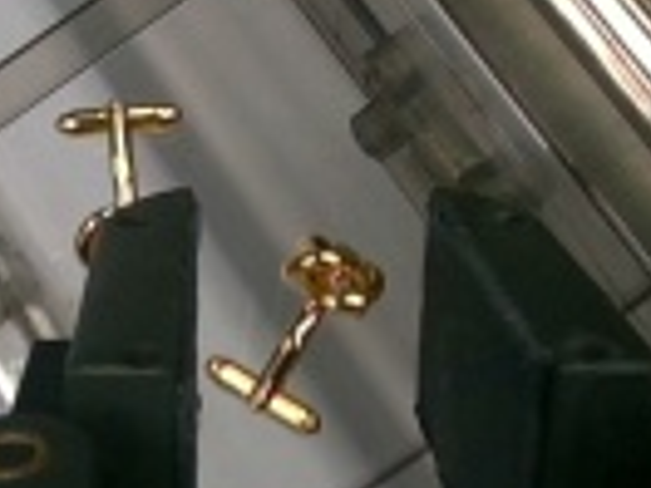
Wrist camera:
Question: depth from camera for pixel (7, 115)
Answer: ~15.0 cm.

Question: In three-dimensional space, how far apart are pixel (569, 436) and pixel (530, 327)?
Answer: ~0.8 cm.

Question: I'd like the distance from the camera to pixel (397, 288).
Answer: ~22.1 cm.

Question: Need the camera-distance difference: pixel (397, 81) minus pixel (530, 327).
Answer: ~9.1 cm.

Question: What is the distance between the camera and pixel (219, 421)?
Answer: ~21.7 cm.

Question: Please determine how far apart pixel (7, 115) and pixel (219, 421) are.
Answer: ~9.0 cm.

Question: What's the camera depth reading for pixel (569, 436)?
Answer: ~7.6 cm.

